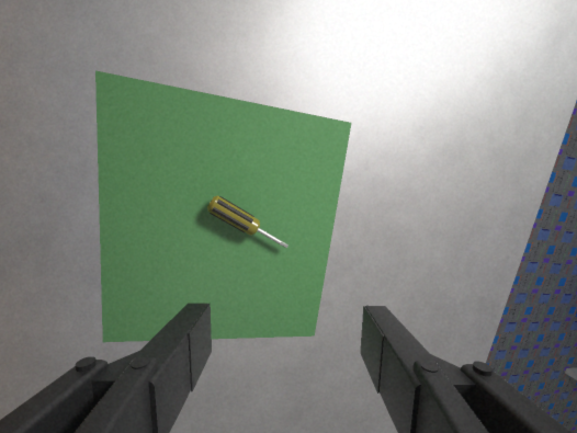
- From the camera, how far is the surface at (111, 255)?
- ~0.276 m
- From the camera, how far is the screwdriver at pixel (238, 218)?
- ~0.279 m
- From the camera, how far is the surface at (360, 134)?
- ~0.313 m
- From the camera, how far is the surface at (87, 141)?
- ~0.254 m
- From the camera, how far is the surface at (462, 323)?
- ~0.410 m
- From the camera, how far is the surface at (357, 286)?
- ~0.351 m
